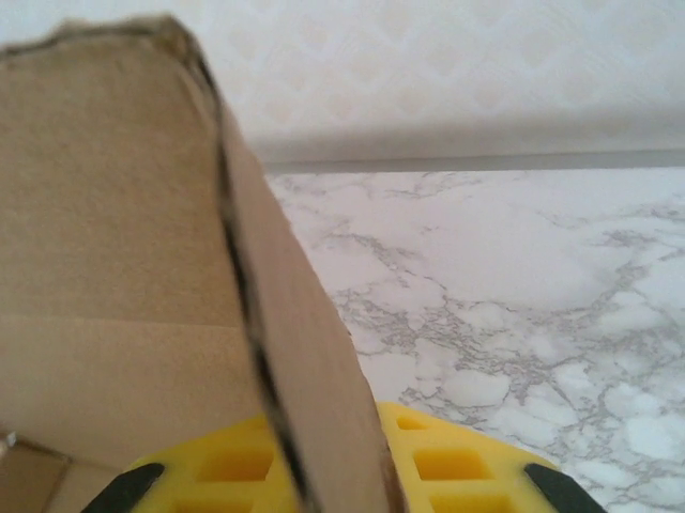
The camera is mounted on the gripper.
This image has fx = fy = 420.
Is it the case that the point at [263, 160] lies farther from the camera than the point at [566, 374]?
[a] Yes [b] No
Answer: [a]
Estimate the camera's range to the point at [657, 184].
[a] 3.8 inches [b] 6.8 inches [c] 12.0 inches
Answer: [c]
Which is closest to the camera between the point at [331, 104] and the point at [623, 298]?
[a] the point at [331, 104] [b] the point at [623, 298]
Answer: [b]
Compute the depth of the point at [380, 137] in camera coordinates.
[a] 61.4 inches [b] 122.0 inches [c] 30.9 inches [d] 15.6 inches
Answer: [d]
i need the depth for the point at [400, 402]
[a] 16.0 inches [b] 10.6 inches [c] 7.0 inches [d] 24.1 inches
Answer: [b]
